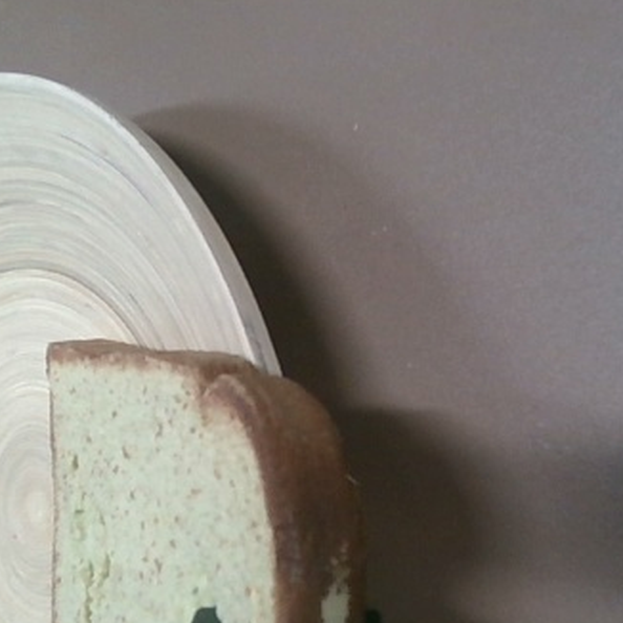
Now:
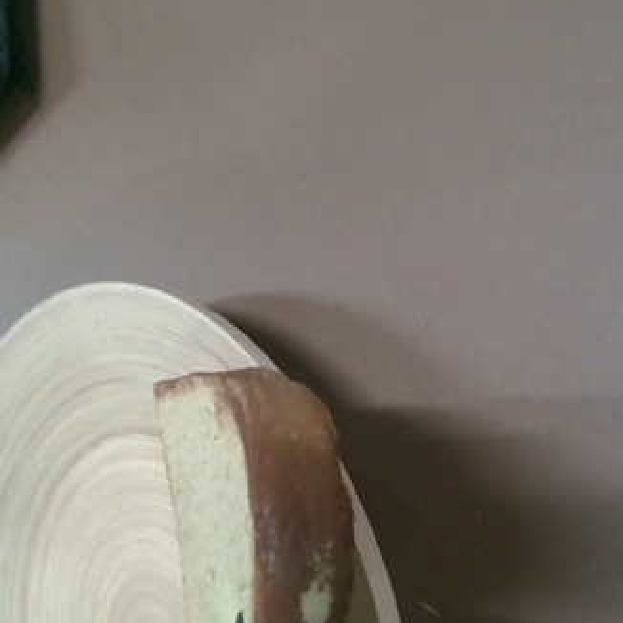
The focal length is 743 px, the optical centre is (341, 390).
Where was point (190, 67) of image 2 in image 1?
out of view
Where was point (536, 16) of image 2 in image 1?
out of view
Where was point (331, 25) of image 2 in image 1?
out of view
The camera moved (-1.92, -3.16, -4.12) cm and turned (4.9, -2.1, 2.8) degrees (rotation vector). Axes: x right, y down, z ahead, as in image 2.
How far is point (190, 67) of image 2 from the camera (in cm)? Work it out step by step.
Match in image 1: out of view, so can't triangulate
Depth by eye: about 32.7 cm
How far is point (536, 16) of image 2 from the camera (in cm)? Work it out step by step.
Match in image 1: out of view, so can't triangulate
Depth by eye: about 22.6 cm
